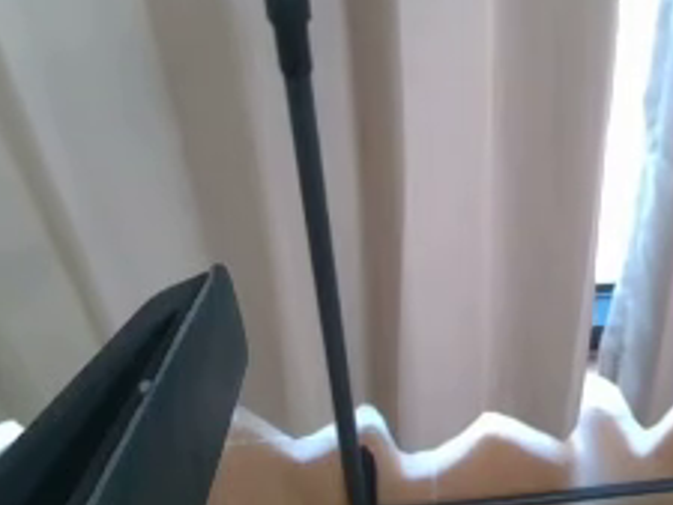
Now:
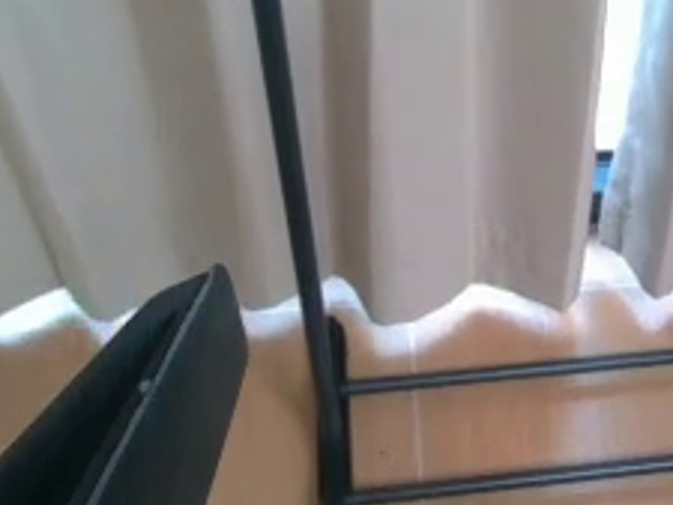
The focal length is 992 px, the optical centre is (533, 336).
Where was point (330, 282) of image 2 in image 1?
[362, 409]
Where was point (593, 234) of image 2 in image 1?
[592, 362]
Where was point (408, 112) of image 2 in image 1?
[432, 296]
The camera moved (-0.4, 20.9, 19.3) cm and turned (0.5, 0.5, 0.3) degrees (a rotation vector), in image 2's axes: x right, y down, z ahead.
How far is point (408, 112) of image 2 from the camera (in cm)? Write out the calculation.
Same point in image 1: (432, 296)
Lens distortion: small
Corrected for the turn = (432, 296) rotated by (-0.5, -0.5, -0.3) degrees = (423, 305)
Parallax in y = 305 - 112 = 193 px
Pixels from centre = 305 - 336 = -31 px
Depth = (focal length * move down - pixels from centre * move ahead) / parallax = (992 * 20.9 - (-31) * 19.3) / 193 = (20732.8 - (-598.3)) / 193 = 21331.1 / 193 = 110.5 cm
